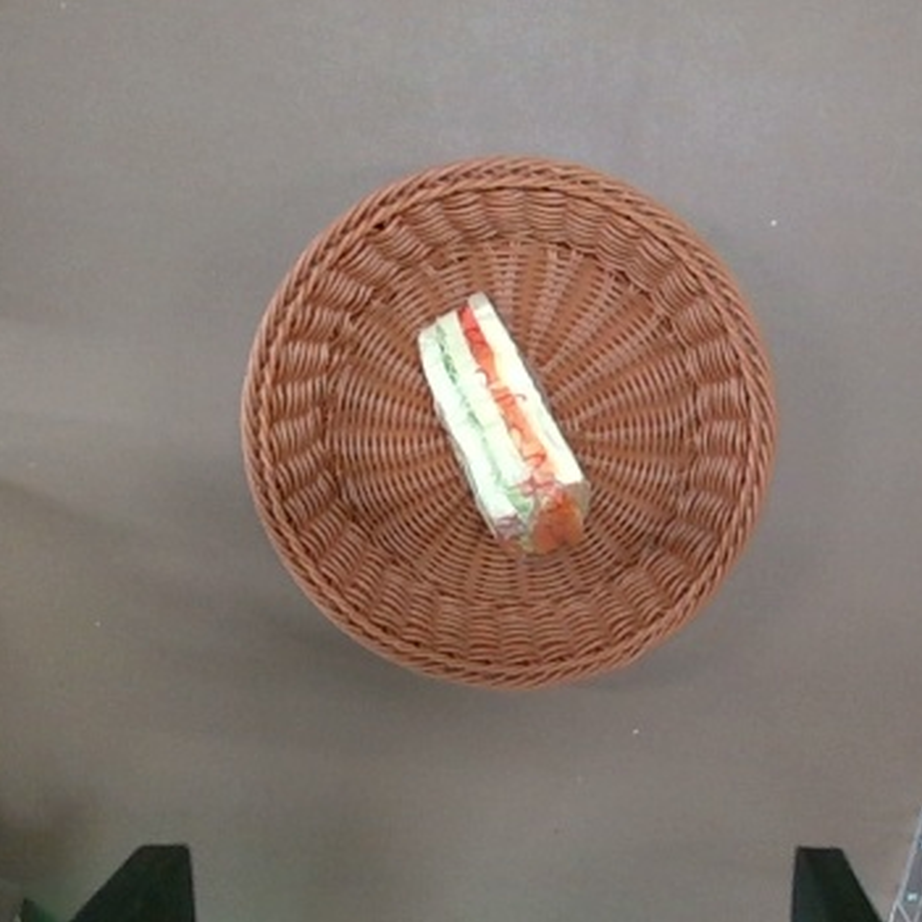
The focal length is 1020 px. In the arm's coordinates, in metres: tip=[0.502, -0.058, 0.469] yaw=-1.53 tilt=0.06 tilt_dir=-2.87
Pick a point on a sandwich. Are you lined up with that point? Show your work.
Sandwich: pixel (503, 424)
Spot straight below the gripper: (537, 485)
Offset right in the picture ≈ -0.017 m
Offset up in the picture ≈ 0.027 m
Picture right, in the arm's axes = (cos(yaw), sin(yaw)) = (cos(-1.53), sin(-1.53)) = (0.041, -0.999)
Picture up, in the arm's axes = (-sin(yaw), cos(yaw)) = (0.999, 0.041)
Move = offset right × picture right + offset up × picture up = -0.017 × (0.041, -0.999) + 0.027 × (0.999, 0.041) = (0.026, 0.018) m
New position = tip + move = (0.502, -0.058) + (0.026, 0.018) = (0.528, -0.040) m
Distance to move = √(0.026² + 0.018²) = 0.032 m
Lined up (within 0.02 m)? 0.032 ≥ 0.02, so no
